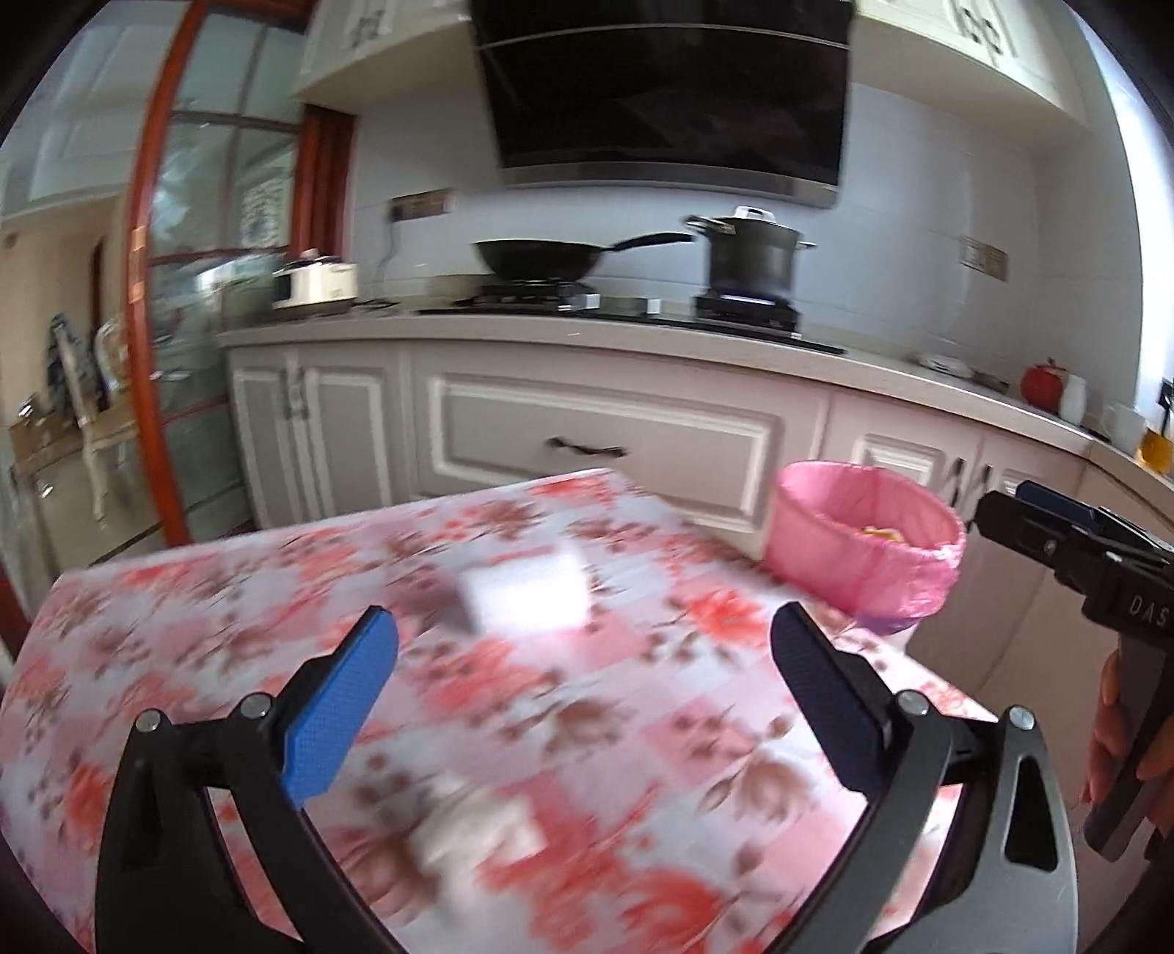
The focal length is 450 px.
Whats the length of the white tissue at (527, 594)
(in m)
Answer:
0.090 m
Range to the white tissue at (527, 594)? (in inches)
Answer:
11.8 in
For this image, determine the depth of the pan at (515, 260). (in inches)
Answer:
34.2 in
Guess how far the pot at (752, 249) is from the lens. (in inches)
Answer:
28.8 in
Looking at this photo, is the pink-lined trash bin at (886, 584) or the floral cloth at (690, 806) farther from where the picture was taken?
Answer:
the pink-lined trash bin
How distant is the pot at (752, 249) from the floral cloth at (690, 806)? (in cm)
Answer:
85.7 cm
